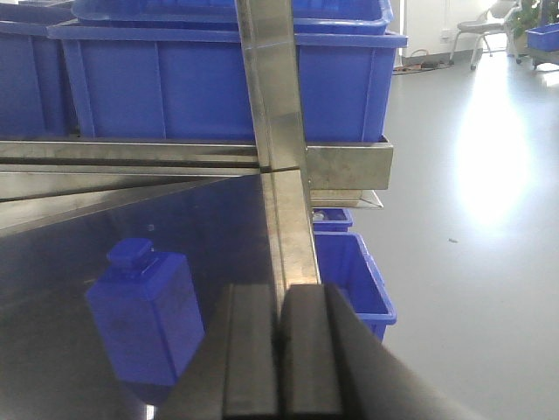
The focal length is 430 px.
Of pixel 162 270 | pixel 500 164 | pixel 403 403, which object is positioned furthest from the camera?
pixel 500 164

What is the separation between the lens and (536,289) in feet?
4.621

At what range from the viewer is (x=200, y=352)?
0.293 feet

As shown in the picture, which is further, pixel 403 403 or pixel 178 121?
pixel 178 121

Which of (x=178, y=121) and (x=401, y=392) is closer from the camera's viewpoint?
(x=401, y=392)

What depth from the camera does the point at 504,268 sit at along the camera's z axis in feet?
4.910

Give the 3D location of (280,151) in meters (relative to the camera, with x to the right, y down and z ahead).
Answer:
(0.000, -0.057, 0.563)

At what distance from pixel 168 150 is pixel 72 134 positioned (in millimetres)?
185

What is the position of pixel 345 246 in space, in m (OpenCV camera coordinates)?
(0.187, 0.146, 1.256)

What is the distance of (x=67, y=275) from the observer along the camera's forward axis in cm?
39.5

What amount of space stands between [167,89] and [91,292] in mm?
407

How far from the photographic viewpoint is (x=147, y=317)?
0.829 feet

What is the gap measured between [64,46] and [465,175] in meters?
2.088

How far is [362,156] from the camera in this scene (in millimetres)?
612

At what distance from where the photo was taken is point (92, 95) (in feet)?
1.966

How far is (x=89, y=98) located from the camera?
23.59 inches

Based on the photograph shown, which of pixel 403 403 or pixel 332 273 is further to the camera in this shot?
pixel 332 273

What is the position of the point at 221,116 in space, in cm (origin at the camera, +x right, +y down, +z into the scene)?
(-8.4, -11.1, 61.2)

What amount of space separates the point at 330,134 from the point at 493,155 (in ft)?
7.083

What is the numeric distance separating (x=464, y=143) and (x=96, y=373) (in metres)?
2.733

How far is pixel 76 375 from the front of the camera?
0.295m

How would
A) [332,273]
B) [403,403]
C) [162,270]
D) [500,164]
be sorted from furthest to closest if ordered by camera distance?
1. [500,164]
2. [332,273]
3. [162,270]
4. [403,403]

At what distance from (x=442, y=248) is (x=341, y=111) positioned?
4.005 feet
